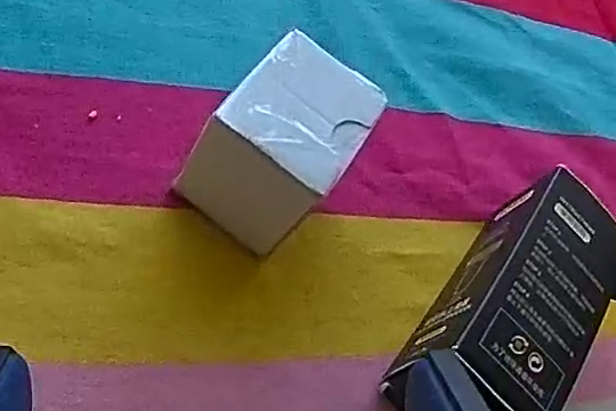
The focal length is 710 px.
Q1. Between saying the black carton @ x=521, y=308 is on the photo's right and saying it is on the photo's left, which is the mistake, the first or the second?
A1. the second

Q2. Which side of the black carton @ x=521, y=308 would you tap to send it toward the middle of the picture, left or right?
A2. right

